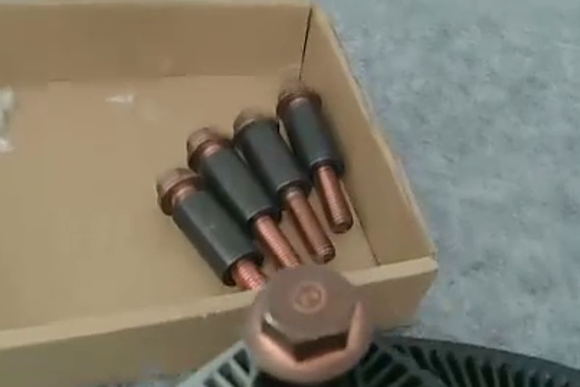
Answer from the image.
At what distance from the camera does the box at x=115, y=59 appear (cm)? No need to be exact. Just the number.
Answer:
28
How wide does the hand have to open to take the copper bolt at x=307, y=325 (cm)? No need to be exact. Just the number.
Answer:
2
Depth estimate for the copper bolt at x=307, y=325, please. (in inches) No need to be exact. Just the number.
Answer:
4
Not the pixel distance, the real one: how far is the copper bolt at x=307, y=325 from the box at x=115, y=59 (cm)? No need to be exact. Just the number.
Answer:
22
